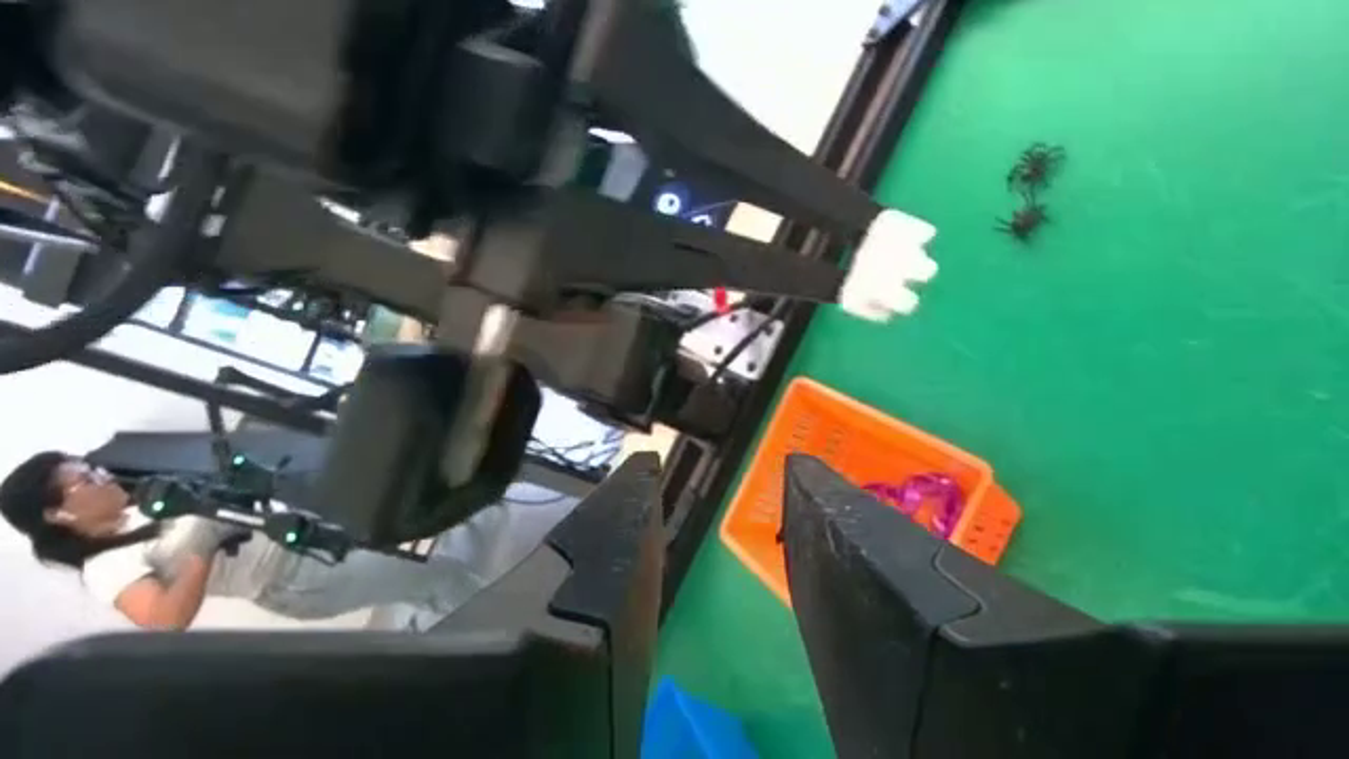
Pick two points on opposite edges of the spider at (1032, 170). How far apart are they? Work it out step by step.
Actual span ≈ 2.9 cm
Edge pixels: (1020, 189), (1050, 146)
Span in pixels = √((1050 - 1020)² + (189 - 146)²) = 52 px
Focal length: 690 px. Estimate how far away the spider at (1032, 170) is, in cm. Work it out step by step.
Distance = focal length × actual span / span in pixels = 690 × 2.9 / 52 = 38.5 cm
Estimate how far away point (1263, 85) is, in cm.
31.6
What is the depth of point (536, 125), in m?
0.13
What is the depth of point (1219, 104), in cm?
33.0
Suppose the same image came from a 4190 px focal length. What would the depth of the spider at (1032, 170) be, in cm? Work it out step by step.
Distance = focal length × actual span / span in pixels = 4190 × 2.9 / 52 = 233.7 cm
